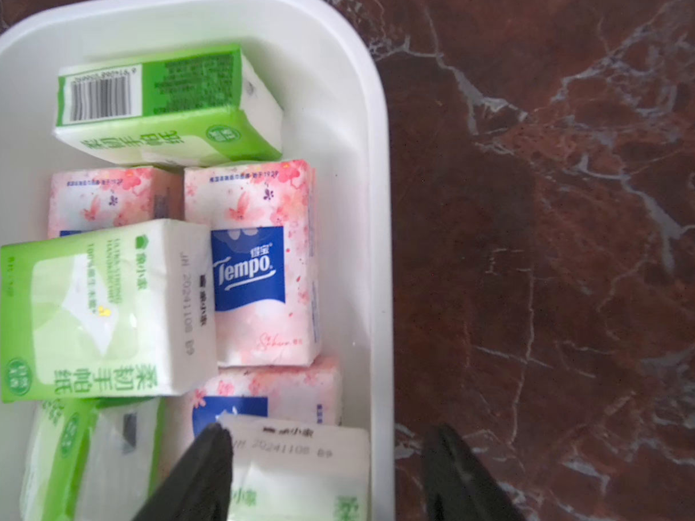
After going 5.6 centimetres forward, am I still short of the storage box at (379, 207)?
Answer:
No
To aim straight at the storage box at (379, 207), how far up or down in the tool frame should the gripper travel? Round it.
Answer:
Up: 4 centimetres
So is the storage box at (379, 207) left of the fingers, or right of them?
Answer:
Right
